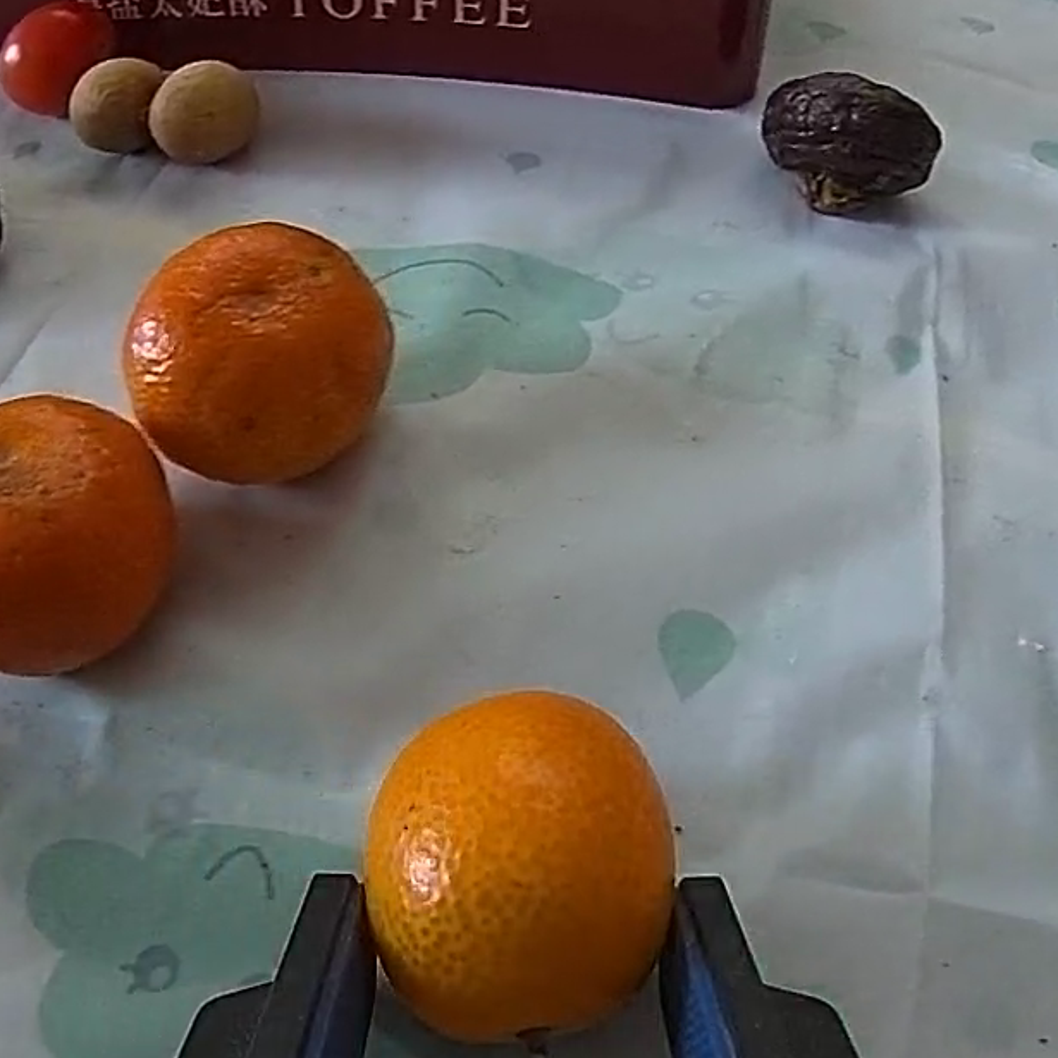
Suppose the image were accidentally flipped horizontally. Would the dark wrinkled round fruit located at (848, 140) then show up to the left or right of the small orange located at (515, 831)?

left

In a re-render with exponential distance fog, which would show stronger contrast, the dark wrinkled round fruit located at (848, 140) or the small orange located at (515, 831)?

the small orange

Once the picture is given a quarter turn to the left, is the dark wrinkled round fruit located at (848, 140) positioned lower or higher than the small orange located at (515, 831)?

higher

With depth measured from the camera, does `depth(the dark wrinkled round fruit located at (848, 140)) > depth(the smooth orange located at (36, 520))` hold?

yes

